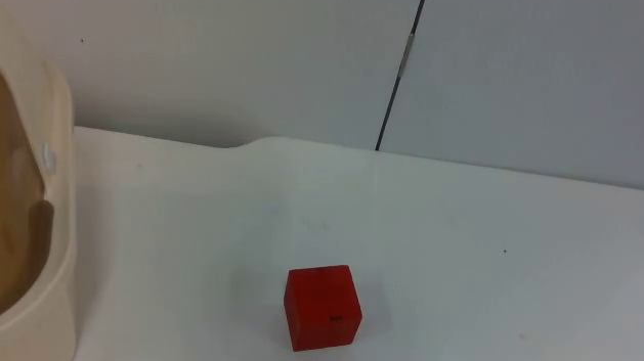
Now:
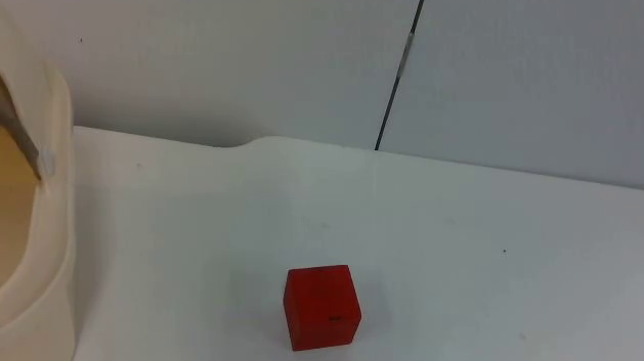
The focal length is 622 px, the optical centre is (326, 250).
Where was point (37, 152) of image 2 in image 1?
[37, 150]
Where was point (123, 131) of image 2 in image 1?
[124, 132]
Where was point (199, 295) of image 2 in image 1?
[199, 295]
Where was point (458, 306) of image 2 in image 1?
[459, 306]
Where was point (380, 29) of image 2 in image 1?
[381, 29]
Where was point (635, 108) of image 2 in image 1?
[636, 109]
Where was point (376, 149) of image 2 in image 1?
[376, 150]
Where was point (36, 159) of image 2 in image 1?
[36, 156]
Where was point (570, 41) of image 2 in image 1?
[571, 41]
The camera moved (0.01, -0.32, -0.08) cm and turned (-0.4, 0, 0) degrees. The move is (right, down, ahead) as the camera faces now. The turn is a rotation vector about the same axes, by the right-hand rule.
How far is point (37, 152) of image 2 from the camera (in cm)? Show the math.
Same point in image 1: (37, 150)
Lens distortion: small
Corrected for the turn = (37, 150) rotated by (0.4, 0, 0) degrees = (37, 146)
Parallax in y = 146 - 152 = -6 px, too small to triangulate
Depth ≈ 38.8 cm
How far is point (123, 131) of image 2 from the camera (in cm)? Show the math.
Same point in image 1: (124, 132)
Lens distortion: small
Corrected for the turn = (124, 132) rotated by (0.4, 0, 0) degrees = (124, 127)
Parallax in y = 127 - 131 = -4 px, too small to triangulate
Depth ≈ 65.5 cm
